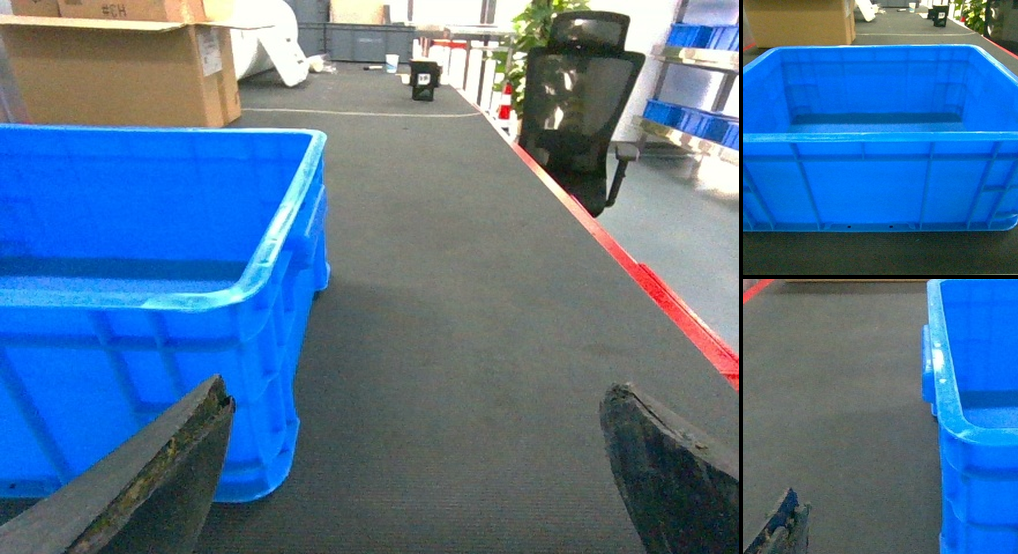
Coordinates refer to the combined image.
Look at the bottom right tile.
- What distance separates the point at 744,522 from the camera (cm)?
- about 40.2 centimetres
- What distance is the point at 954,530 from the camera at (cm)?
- about 27.6 centimetres
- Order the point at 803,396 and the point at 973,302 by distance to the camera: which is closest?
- the point at 973,302
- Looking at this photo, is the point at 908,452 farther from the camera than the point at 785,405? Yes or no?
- no
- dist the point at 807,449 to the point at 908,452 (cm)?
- about 12.1 centimetres
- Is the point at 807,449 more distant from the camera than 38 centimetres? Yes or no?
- yes
